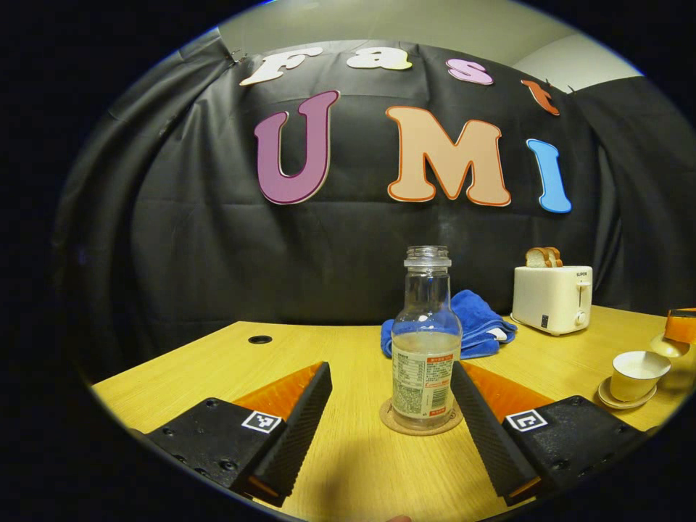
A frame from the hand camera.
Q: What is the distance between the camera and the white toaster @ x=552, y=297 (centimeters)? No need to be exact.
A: 32
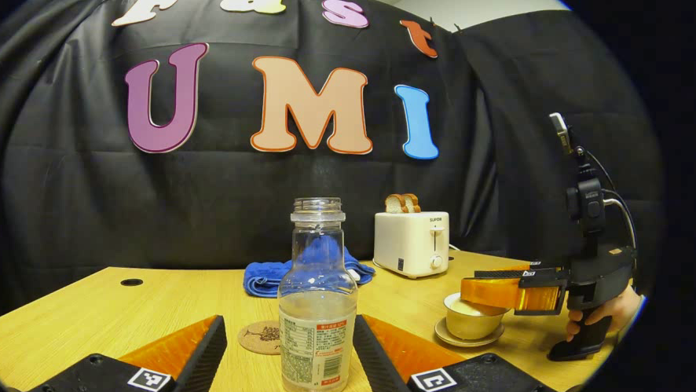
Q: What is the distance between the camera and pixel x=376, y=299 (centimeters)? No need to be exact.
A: 42
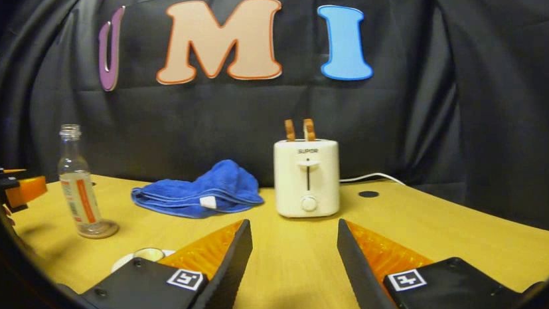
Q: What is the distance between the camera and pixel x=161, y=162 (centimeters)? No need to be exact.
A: 65
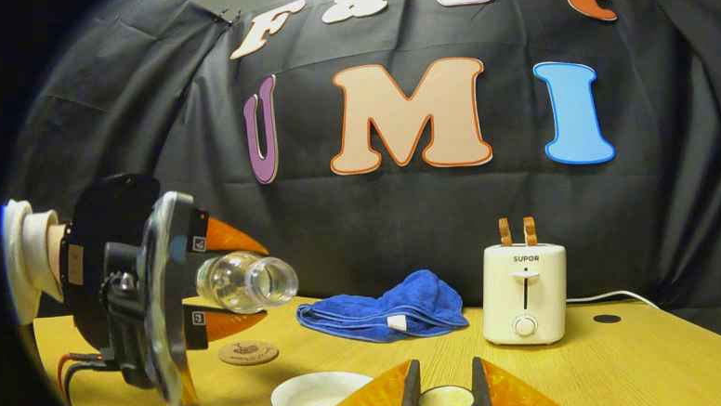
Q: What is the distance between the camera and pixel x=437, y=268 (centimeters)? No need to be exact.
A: 67
